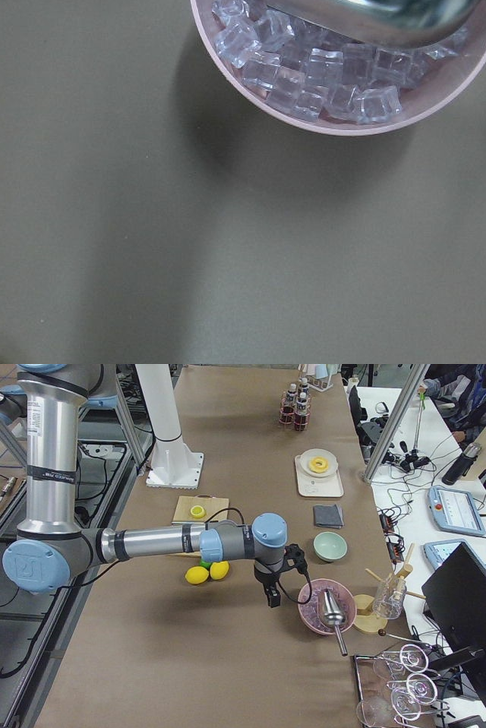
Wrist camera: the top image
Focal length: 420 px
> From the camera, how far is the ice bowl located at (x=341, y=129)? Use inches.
10.0
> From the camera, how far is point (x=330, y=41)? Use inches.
11.2
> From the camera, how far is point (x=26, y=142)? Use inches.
13.4
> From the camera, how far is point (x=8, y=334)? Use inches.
13.3
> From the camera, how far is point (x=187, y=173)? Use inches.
13.4
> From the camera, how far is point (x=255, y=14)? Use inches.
11.3
